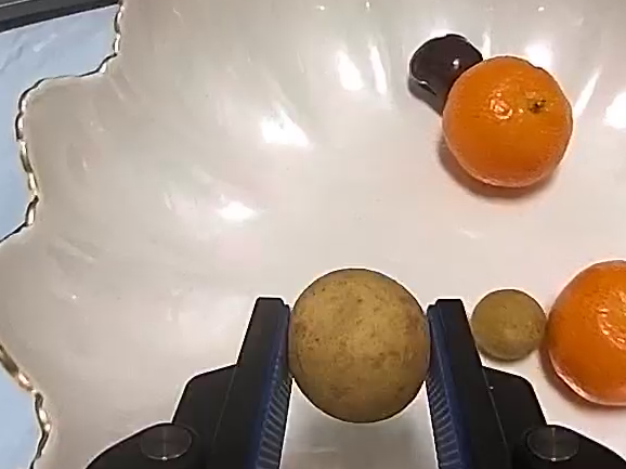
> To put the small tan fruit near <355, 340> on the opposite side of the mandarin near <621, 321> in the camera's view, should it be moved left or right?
Right
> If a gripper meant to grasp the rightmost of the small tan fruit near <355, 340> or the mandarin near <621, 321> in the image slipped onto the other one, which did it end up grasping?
The small tan fruit
